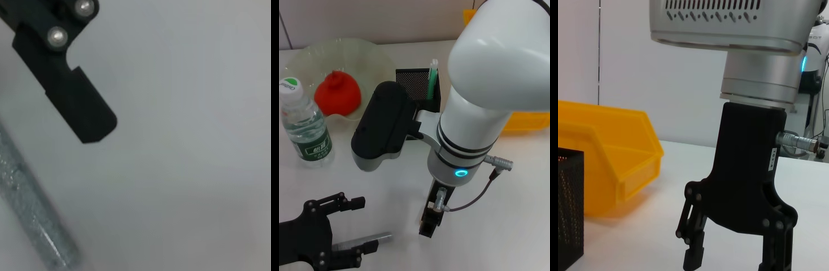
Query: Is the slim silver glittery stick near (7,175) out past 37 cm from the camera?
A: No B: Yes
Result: A
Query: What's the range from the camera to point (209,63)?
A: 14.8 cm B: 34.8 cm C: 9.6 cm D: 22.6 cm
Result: D
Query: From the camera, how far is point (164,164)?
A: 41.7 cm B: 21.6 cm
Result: B
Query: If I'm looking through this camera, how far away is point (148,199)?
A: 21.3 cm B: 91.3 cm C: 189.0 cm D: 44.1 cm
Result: A
